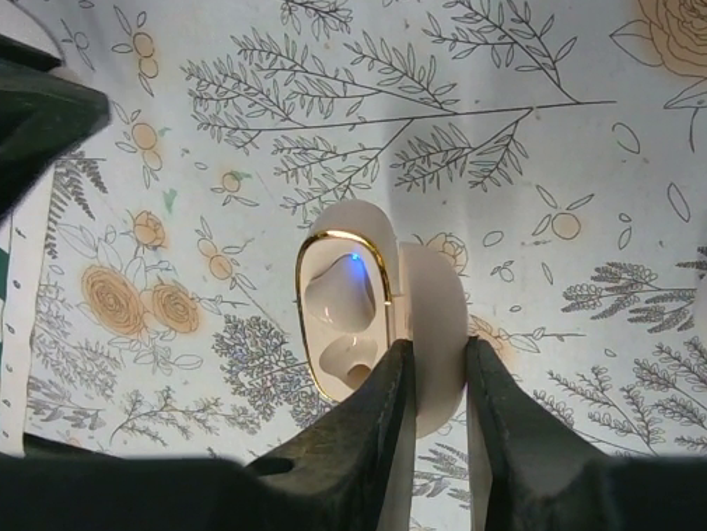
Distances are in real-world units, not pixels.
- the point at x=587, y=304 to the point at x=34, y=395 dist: 349 mm
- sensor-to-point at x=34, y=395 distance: 402 mm
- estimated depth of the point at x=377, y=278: 143 mm
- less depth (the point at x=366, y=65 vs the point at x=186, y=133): the point at x=366, y=65
